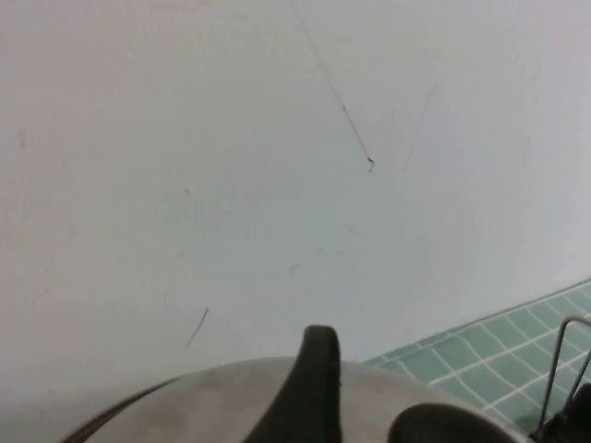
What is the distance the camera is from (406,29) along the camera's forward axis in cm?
33.0

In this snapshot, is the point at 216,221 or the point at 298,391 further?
the point at 216,221

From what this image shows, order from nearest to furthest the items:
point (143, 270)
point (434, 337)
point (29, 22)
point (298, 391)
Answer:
1. point (298, 391)
2. point (29, 22)
3. point (143, 270)
4. point (434, 337)

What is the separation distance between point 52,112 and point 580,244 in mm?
602

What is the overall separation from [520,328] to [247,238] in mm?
446

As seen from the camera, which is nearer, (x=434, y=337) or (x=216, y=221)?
(x=216, y=221)

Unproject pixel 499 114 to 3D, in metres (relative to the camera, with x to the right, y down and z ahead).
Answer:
(0.152, -0.088, 0.415)

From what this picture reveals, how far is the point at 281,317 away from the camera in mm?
385

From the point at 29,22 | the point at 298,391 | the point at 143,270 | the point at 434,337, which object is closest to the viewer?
the point at 298,391

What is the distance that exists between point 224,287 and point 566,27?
316mm

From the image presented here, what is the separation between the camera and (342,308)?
1.342ft

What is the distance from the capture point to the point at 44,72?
231 mm

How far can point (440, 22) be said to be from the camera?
341 millimetres

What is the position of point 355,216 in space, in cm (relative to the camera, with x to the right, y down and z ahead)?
(4.1, -1.2, 37.1)

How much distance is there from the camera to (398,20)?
0.323 m

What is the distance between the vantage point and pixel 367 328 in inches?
17.51

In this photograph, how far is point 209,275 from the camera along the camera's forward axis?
33.6cm

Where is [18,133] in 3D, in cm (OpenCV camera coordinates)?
(-11.5, -4.2, 23.7)

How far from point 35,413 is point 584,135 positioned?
0.496 m

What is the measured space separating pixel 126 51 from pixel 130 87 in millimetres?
16

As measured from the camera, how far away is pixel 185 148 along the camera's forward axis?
28.7 centimetres

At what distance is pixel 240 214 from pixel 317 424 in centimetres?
25.5

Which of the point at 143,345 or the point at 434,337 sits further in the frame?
the point at 434,337
